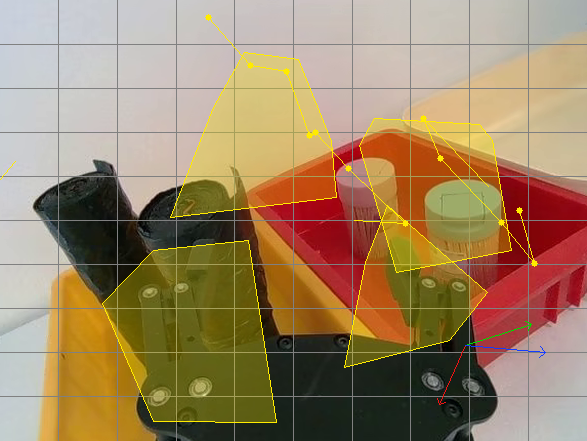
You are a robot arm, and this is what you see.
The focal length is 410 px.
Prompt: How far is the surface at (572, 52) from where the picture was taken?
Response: ~522 mm

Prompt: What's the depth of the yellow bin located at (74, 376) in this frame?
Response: ~267 mm

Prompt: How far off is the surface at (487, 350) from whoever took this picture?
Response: ~251 mm

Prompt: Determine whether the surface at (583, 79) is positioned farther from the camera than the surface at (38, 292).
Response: yes

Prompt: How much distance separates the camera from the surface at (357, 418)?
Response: ~93 mm

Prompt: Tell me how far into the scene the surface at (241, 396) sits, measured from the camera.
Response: ~99 mm

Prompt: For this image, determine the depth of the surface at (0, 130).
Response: ~359 mm

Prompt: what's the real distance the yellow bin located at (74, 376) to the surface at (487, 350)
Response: ~267 mm

